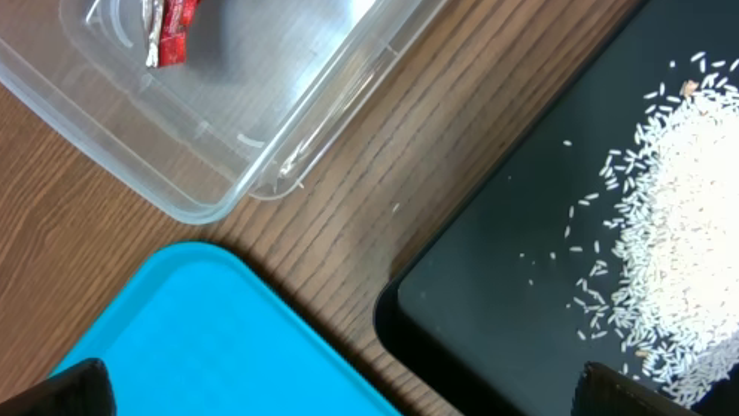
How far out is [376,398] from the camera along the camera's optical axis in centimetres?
29.9

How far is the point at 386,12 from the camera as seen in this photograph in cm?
27.3

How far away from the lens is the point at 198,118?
296 mm

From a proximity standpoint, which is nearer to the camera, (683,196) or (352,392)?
(683,196)

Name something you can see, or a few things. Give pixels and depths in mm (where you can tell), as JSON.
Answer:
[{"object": "clear tub", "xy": [240, 121]}, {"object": "black tray", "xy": [522, 287], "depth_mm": 284}]

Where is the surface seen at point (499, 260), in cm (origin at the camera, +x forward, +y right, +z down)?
(28.4, 7.5, 3.0)

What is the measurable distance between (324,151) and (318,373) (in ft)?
0.462

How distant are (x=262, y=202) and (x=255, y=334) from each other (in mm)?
87

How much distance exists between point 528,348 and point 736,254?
120 millimetres

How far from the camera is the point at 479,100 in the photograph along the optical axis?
277 millimetres

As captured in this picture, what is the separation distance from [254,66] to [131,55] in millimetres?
80

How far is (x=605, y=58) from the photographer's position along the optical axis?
0.869 ft

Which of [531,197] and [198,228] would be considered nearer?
[531,197]

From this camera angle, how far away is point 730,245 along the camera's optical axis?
0.881ft

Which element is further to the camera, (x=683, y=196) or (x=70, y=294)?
(x=70, y=294)

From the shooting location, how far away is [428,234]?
0.952 ft

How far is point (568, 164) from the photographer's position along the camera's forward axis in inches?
10.77

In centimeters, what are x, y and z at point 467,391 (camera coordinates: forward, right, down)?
(29.3, 5.8, 11.0)
